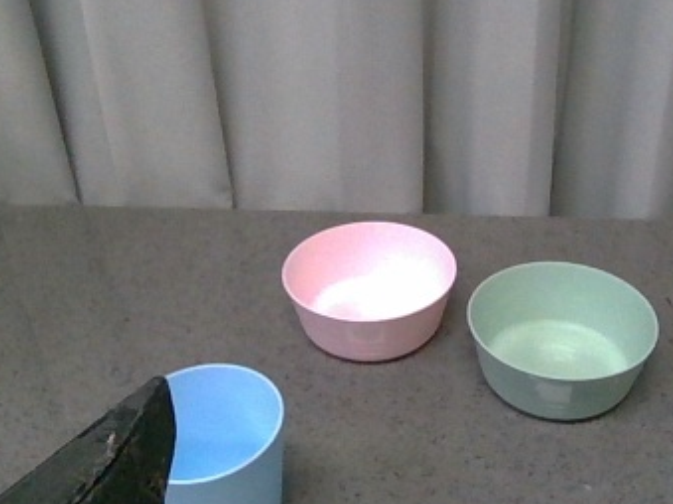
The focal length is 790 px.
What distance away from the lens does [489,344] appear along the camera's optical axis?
51.8 cm

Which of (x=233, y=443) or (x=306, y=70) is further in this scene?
(x=306, y=70)

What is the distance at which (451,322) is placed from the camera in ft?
1.850

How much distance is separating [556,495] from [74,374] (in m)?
0.321

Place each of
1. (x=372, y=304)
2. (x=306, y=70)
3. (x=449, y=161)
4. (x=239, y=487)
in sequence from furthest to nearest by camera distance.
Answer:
(x=449, y=161) > (x=306, y=70) > (x=372, y=304) > (x=239, y=487)

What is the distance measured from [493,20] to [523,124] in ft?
0.297

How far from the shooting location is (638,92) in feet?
2.079

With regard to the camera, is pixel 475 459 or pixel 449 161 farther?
pixel 449 161

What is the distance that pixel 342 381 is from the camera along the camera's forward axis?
20.50 inches

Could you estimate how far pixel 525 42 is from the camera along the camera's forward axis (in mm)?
601

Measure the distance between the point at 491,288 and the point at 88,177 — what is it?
1.314ft

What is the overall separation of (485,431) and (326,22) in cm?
33.2

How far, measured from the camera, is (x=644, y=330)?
0.482m

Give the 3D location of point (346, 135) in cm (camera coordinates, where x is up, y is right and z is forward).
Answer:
(9.7, 0.9, 66.1)

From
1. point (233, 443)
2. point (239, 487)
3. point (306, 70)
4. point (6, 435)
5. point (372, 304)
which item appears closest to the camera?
point (239, 487)

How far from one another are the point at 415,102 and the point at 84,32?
0.273 metres

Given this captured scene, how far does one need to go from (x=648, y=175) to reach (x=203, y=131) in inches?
15.18

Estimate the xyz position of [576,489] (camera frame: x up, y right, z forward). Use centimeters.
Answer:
(-13.2, 13.3, 43.1)

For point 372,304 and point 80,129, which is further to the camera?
point 80,129

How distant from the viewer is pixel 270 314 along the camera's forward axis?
586 mm

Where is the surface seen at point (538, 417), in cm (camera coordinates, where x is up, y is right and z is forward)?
(-10.2, 12.4, 47.9)

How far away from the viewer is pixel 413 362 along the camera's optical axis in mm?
530

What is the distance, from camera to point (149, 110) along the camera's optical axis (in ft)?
2.202
